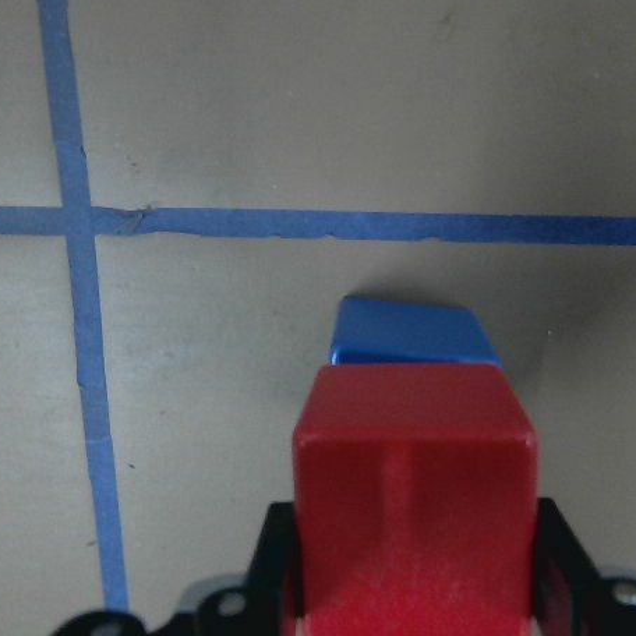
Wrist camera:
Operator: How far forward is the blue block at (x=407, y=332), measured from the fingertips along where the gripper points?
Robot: About 46 mm
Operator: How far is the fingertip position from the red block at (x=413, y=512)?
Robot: About 27 mm
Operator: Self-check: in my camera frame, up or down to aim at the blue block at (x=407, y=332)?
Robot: Up
